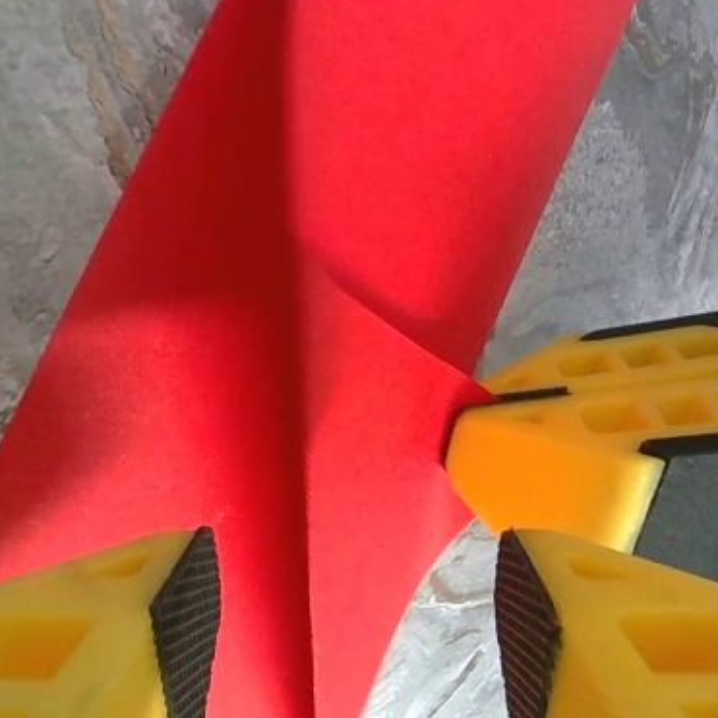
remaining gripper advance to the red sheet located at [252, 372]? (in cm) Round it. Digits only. 3
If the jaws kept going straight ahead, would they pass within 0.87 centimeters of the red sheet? No
